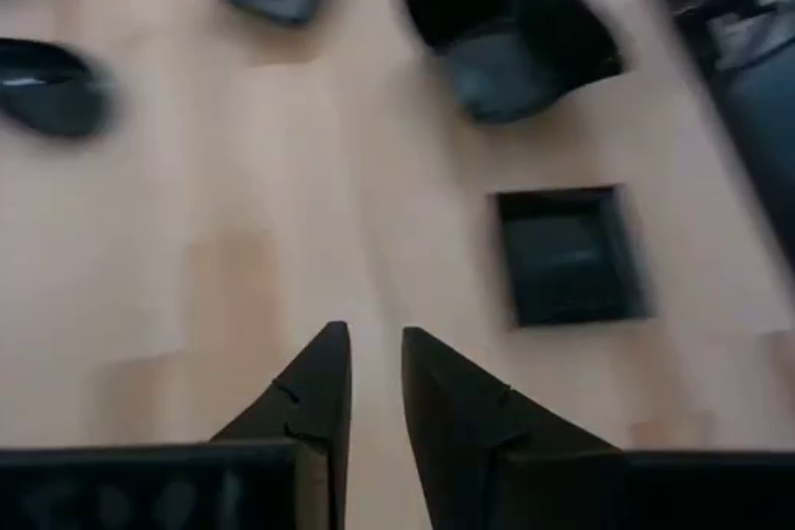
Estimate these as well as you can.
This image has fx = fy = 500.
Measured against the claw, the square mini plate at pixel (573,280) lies right.
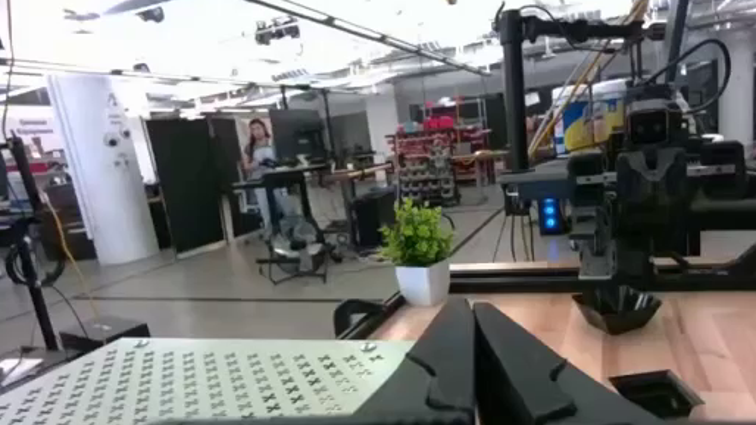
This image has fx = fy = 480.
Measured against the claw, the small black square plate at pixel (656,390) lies right.
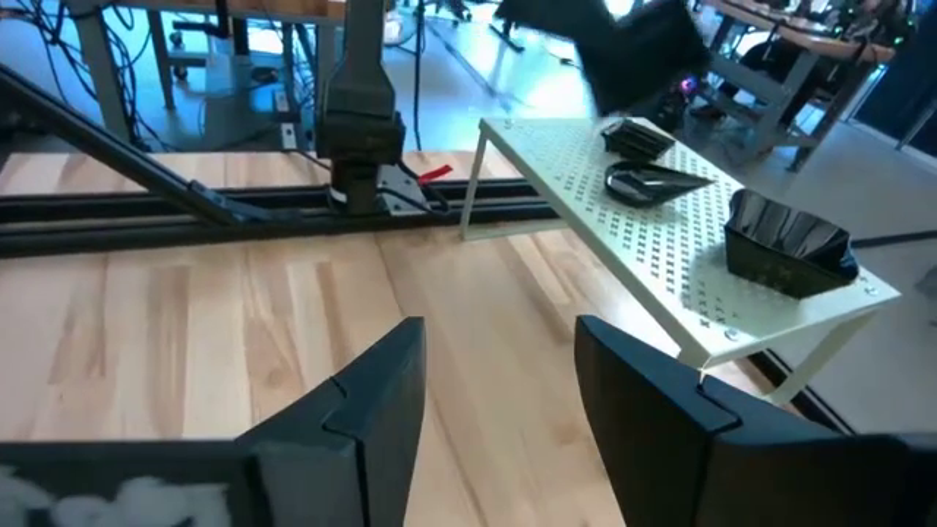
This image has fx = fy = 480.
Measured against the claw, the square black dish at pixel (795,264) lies right.
